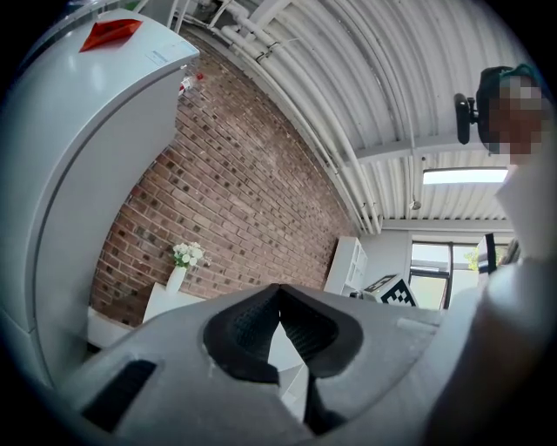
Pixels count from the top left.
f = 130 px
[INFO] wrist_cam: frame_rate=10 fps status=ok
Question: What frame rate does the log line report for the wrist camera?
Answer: The log line reports a frame rate of 10 fps.

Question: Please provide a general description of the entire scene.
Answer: The photograph shows a tilted, wide-angle view of an indoor room with a corrugated ceiling, exposed pipes and windows at the right. A dark-tipped gripper occupies the foreground, and a large pale surface with a red item on it is at the upper left. White flowers in a vase stand in the background, and part of a person is visible at the right edge.

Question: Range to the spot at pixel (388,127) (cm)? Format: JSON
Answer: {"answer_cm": 112}

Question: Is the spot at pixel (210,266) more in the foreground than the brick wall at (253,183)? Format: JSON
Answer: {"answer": true}

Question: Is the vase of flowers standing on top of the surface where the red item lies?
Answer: No, the flowers stand on a separate white surface near the brick wall.

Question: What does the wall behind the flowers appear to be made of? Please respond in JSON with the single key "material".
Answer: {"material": "brick"}

